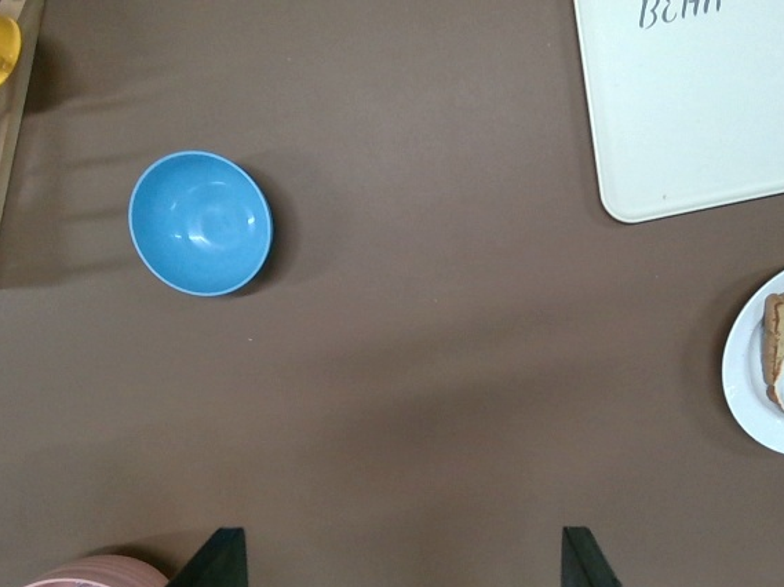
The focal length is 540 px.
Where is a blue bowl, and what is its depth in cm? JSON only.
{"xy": [200, 222], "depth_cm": 53.9}
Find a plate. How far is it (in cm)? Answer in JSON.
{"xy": [744, 393], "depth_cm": 57.4}
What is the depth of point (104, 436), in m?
0.61
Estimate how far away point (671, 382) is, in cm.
58.7
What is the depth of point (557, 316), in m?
0.57
